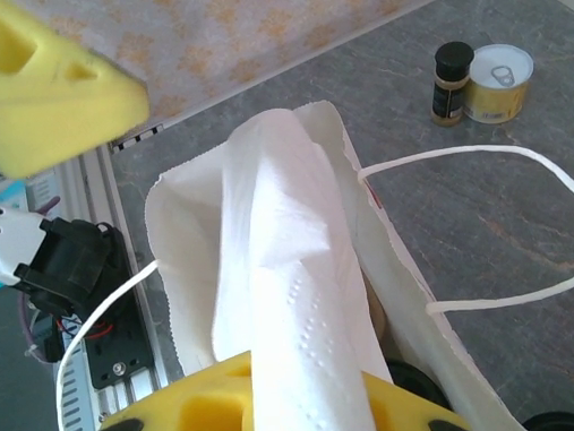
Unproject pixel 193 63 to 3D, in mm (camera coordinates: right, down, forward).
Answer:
(-150, -242, 698)

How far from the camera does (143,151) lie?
664mm

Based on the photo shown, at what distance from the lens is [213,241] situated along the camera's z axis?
291 millimetres

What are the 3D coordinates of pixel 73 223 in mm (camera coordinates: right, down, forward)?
(-213, 8, 438)

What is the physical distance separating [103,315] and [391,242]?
38.8 centimetres

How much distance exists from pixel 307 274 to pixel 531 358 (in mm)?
427

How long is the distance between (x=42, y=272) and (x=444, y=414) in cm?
42.2

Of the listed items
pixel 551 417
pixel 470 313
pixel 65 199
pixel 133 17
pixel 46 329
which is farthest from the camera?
pixel 65 199

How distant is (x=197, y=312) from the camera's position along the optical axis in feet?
0.81

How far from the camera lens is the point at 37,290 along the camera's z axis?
0.41 meters

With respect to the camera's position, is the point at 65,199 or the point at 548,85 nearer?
the point at 548,85

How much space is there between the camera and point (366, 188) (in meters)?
0.24

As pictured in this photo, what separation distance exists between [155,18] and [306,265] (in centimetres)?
64.4

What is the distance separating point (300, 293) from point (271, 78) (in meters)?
0.66

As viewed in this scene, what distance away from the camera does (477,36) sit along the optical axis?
638 mm

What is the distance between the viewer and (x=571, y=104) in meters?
0.55

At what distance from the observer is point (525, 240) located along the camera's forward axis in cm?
47.1

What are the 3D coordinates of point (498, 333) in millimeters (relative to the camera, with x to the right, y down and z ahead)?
(205, 114, 430)

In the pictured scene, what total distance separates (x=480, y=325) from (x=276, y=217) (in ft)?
1.36

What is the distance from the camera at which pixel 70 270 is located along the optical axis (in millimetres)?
419

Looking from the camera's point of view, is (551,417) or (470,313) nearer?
(551,417)

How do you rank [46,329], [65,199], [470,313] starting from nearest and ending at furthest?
[470,313], [46,329], [65,199]

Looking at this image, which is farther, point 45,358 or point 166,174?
point 45,358
